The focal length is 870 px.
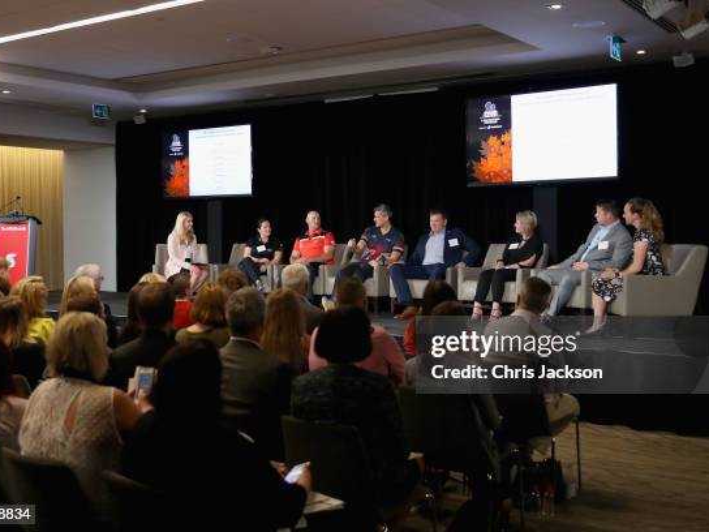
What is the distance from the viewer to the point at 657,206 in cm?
859

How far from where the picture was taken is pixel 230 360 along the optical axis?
10.2 feet

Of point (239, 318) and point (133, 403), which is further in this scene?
point (239, 318)

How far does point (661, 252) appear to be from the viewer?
702 cm

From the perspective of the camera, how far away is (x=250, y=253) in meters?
10.3

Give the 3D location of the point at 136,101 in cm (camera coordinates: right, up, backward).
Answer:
(-278, 210, -1098)

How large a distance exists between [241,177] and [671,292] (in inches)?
237

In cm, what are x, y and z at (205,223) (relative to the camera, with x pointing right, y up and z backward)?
(-213, 60, -1231)

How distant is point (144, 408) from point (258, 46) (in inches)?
260

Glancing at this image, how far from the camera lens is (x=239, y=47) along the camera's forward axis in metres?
8.85

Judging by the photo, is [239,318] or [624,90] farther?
[624,90]

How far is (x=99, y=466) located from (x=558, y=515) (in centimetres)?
233

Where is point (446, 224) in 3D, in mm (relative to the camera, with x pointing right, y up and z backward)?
(1006, 450, -9489)

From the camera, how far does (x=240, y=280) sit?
463 centimetres

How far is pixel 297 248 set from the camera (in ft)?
32.7

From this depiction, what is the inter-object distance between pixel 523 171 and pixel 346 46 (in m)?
2.23

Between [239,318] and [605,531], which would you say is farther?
[605,531]

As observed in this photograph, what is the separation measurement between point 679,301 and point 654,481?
2.81 meters

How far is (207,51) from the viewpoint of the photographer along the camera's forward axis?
354 inches

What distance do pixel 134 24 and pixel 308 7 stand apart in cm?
169

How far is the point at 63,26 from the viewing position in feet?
26.1

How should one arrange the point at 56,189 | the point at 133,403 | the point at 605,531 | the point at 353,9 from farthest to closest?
the point at 56,189, the point at 353,9, the point at 605,531, the point at 133,403

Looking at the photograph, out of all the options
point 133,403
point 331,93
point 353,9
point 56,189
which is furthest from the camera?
point 56,189
